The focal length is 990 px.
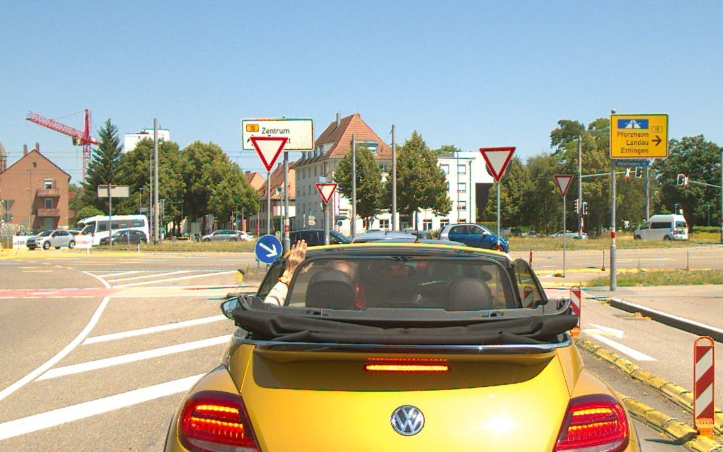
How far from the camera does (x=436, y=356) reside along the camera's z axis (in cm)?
337

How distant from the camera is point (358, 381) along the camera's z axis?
135 inches

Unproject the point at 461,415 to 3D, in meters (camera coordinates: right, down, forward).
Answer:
(0.33, 0.60, 3.30)

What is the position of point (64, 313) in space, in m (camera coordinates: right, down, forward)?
(-5.85, 1.65, 19.94)

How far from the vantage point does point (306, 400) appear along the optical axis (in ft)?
11.0

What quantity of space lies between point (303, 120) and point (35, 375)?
15.2m

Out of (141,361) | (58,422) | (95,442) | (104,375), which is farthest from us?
(141,361)

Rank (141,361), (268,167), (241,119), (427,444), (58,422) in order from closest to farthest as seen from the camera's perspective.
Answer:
(427,444) → (58,422) → (141,361) → (268,167) → (241,119)

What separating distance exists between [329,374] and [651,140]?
23.4 m

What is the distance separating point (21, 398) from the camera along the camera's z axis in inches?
372

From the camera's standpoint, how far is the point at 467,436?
325 cm

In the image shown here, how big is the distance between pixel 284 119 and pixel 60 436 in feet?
60.6

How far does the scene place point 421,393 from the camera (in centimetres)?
339

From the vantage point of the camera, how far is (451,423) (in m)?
3.24

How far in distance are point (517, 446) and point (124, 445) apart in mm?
4593

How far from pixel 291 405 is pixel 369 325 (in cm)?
49

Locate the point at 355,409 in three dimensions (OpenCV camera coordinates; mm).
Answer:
(-18, 586, 3325)

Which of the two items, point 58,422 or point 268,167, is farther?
point 268,167

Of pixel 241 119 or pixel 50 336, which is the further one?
pixel 241 119

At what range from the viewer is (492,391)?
3354 mm

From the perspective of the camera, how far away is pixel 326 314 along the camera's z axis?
443 centimetres

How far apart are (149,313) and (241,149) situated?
23.3ft

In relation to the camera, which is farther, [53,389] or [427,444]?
[53,389]
